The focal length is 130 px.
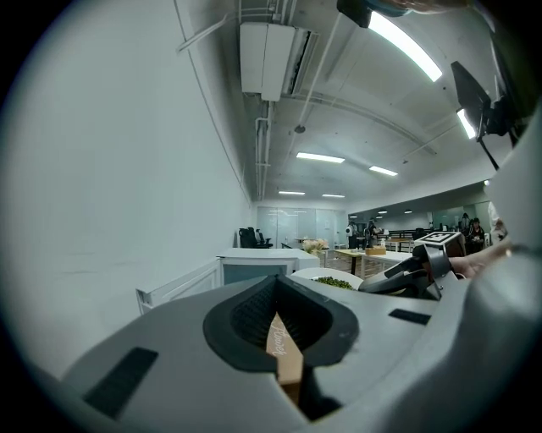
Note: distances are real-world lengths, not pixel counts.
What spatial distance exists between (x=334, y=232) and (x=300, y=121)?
4776 millimetres

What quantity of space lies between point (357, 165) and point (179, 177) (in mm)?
5179

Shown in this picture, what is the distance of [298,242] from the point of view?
5.347 m

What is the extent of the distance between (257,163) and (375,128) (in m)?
3.080

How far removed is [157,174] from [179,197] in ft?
0.760

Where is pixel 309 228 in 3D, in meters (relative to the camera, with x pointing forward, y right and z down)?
(5.398, 1.585, 0.603)

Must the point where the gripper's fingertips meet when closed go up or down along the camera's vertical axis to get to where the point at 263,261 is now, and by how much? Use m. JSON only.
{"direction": "down", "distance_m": 0.145}

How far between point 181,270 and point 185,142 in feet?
2.687

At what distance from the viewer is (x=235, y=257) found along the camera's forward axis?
50.9cm

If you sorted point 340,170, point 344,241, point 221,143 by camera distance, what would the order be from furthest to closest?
point 344,241 > point 340,170 > point 221,143

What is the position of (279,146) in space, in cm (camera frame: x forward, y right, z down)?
(353.8, 18.2, -203.4)

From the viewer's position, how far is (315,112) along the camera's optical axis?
7.306 ft

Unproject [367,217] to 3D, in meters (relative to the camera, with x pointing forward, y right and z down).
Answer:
(5.134, 4.346, 0.134)

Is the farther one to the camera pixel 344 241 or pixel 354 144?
pixel 344 241

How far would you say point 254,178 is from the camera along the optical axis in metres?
4.672

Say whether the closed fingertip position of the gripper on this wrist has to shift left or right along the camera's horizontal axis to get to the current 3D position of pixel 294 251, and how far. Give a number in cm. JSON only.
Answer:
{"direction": "right", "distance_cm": 11.2}

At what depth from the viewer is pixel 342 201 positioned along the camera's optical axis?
545.4cm

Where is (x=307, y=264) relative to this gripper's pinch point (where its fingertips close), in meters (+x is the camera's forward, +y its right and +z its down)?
(0.402, 0.140, 0.157)

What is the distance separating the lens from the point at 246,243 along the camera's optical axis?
2.515 meters

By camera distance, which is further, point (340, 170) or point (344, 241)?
point (344, 241)

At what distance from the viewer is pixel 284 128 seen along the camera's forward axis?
2803 mm

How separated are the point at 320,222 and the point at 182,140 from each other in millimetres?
5524

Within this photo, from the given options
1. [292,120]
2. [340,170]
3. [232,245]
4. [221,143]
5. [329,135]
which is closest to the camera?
[221,143]

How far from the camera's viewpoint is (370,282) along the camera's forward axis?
160 mm

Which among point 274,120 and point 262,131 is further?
point 274,120

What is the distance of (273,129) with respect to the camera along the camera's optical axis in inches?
113.53

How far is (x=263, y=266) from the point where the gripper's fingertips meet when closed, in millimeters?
457
